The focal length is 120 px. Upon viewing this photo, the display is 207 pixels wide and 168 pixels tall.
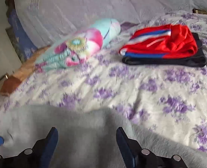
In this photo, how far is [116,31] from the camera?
611 millimetres

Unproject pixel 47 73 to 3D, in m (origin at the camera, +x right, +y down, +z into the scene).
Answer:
(-0.272, -0.056, 0.522)

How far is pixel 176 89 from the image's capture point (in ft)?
0.630

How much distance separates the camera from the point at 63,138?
0.505 ft

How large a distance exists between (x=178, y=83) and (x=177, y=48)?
106mm

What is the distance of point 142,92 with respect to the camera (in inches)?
8.69

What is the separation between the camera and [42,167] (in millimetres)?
54

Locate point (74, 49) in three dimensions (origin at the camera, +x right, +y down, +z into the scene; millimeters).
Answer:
(-105, -131, 411)

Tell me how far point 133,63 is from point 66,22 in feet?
2.359

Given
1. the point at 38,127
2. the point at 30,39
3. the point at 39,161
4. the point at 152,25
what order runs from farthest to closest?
the point at 30,39, the point at 152,25, the point at 38,127, the point at 39,161

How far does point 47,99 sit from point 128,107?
230 millimetres

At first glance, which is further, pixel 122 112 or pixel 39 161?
pixel 122 112

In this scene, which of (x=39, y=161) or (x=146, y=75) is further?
(x=146, y=75)

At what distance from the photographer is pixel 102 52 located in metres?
0.493

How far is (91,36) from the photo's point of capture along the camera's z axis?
1.534ft

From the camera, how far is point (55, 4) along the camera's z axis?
67.1 cm

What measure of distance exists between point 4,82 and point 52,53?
55.0 centimetres

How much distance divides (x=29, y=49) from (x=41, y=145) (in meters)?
1.520

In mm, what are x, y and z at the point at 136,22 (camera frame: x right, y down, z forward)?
(210, -377, 612)

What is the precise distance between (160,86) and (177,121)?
91mm

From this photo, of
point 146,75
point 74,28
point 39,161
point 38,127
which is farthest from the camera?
point 74,28

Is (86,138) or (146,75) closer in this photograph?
(86,138)

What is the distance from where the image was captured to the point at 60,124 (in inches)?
6.81
